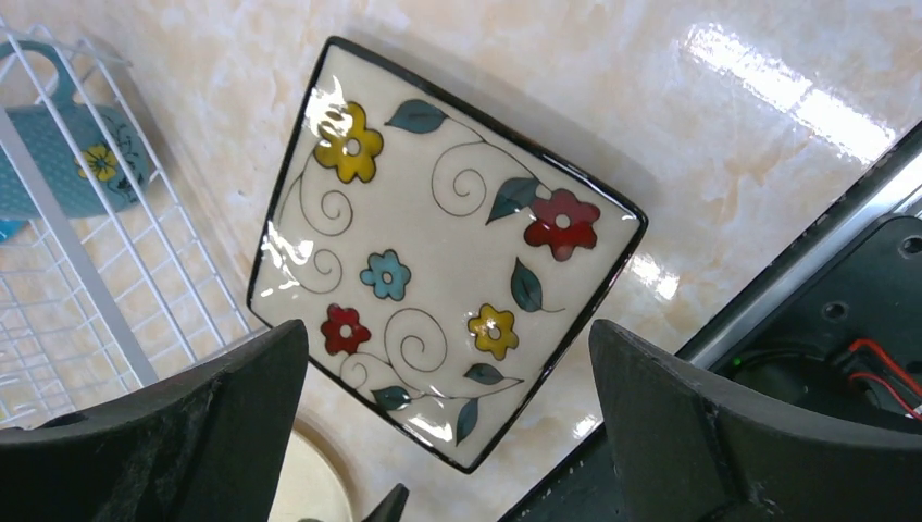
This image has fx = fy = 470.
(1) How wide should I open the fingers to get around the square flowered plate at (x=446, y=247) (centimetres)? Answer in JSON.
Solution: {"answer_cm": 21.4}
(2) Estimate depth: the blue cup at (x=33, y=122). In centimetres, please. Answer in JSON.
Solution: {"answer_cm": 29.6}
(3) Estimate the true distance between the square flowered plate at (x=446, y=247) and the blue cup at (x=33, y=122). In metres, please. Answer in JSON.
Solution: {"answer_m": 0.275}
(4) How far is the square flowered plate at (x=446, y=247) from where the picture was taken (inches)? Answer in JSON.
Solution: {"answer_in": 11.4}
